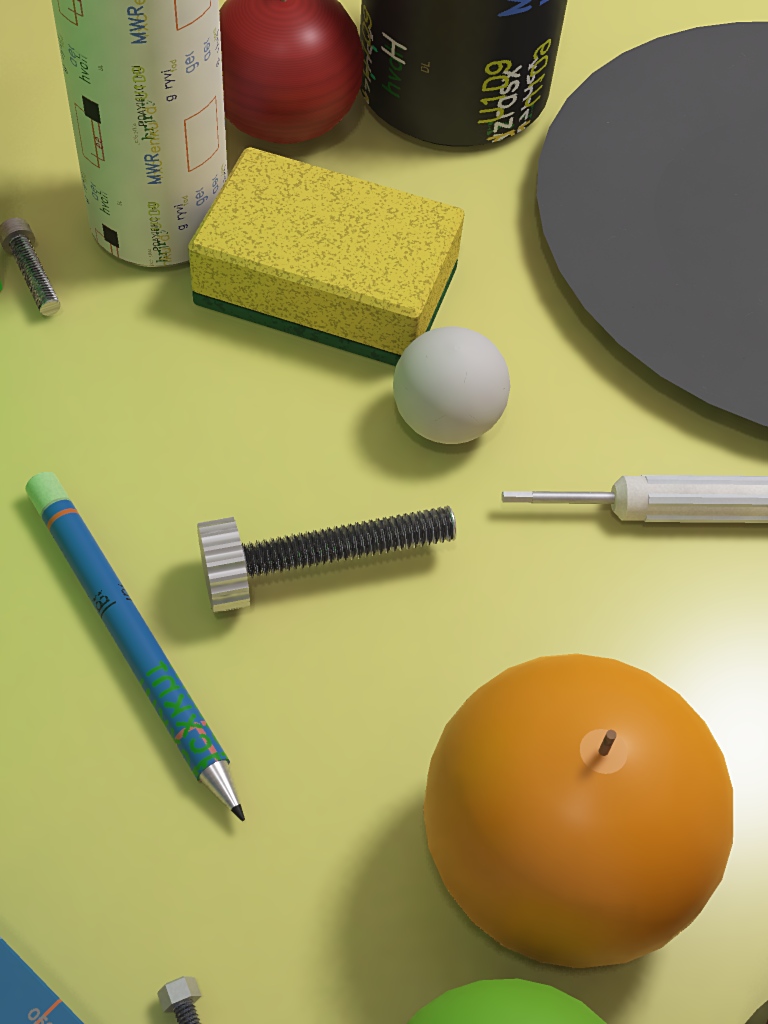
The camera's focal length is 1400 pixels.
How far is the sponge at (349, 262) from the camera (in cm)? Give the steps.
True size ≈ 9.1 cm
Endpoints: (204, 218), (445, 292)
Size in the image = √((445 - 204)² + (292 - 218)²) = 252 px
Depth = focal length · true size / size in the image = 1400 · 9.1 / 252 = 50.6 cm
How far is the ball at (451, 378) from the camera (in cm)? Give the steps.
True size ≈ 3.9 cm
Endpoints: (451, 327), (451, 443)
Size in the image = 443 - 327 = 116 px
Depth = focal length · true size / size in the image = 1400 · 3.9 / 116 = 47.1 cm
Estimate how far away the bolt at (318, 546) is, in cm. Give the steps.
True size ≈ 8.3 cm
Endpoints: (203, 568), (455, 521)
Size in the image = √((455 - 203)² + (568 - 521)²) = 256 px
Depth = focal length · true size / size in the image = 1400 · 8.3 / 256 = 45.4 cm
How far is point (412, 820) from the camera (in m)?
0.414
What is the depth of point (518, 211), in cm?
55.1
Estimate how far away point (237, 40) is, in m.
0.521
